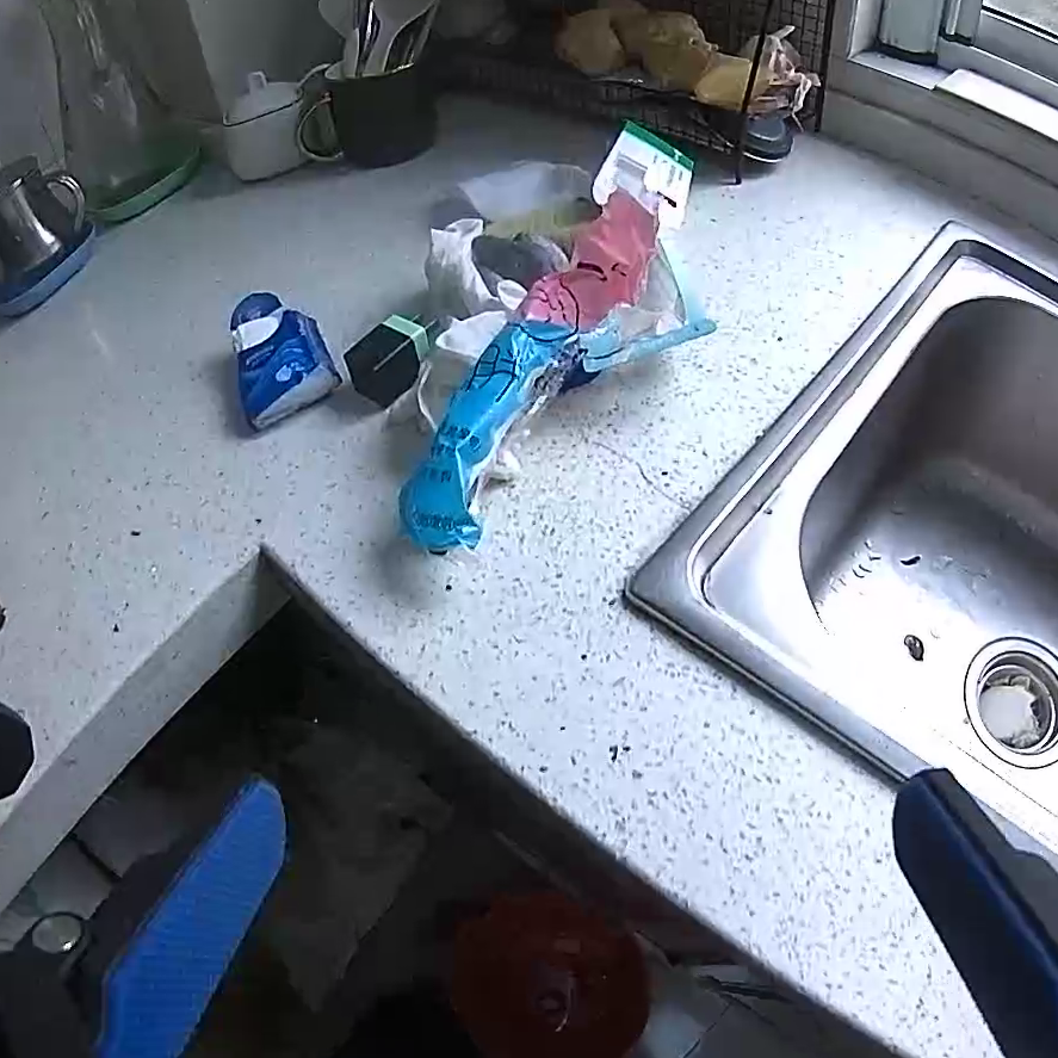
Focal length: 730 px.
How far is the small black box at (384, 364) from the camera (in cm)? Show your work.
Real size ≈ 5.0 cm
Edges: (354, 390), (427, 328)
Apparent size = √((427 − 354)² + (390 − 328)²) = 96 px
Distance = focal length × real size ÷ apparent size = 730 × 5.0 ÷ 96 = 38.0 cm
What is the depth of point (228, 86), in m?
0.498
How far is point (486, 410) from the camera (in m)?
0.292
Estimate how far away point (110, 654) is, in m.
0.295
